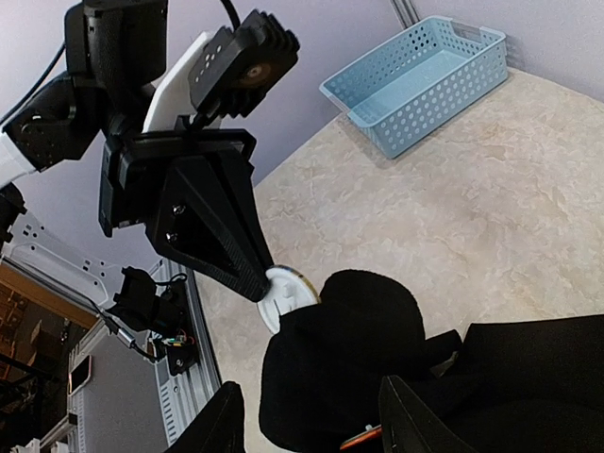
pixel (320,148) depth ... 60 cm.
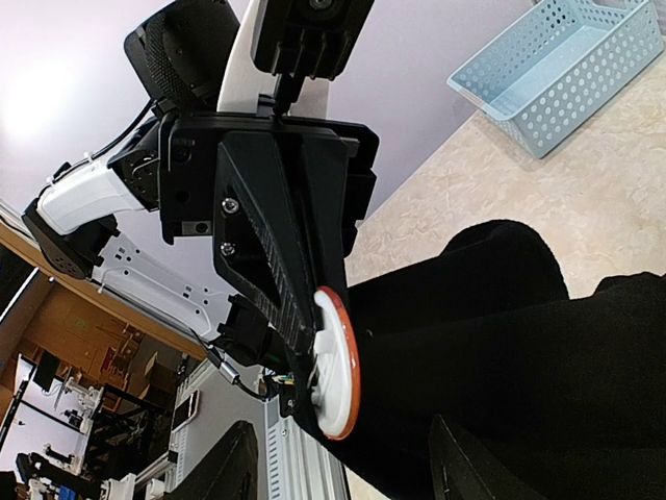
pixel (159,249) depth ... 65 cm.
